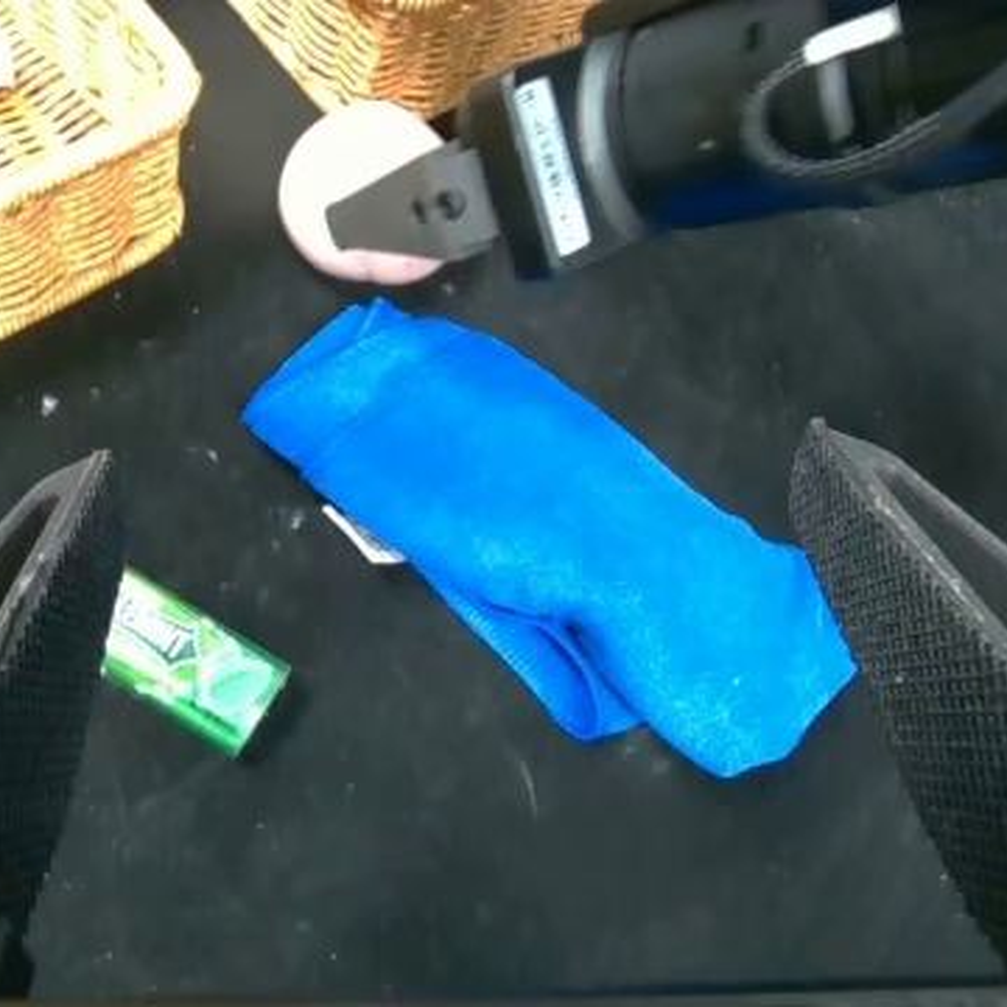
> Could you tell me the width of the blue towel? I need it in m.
0.081 m
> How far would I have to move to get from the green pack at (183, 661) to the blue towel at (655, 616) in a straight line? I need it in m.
0.139 m
